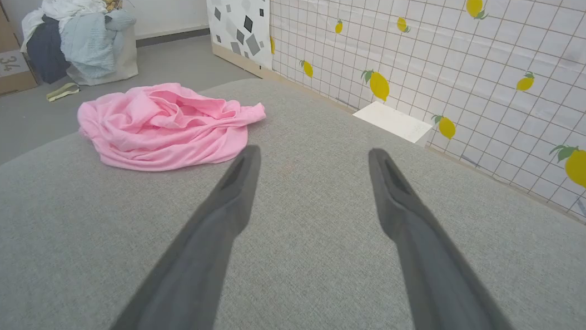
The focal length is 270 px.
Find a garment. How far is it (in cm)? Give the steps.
Pixel: (159, 128)
Endpoints: (88, 137), (264, 113)
Span in the image = sqrt((264 - 88)**2 + (137 - 113)**2) = 178 px
Physical span ~ 21.1 cm
Depth = focal length * physical span / span in the image = 270 * 21.1 / 178 = 32.0 cm
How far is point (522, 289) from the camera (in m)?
0.216
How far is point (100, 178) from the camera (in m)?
0.293
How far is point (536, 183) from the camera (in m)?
0.649
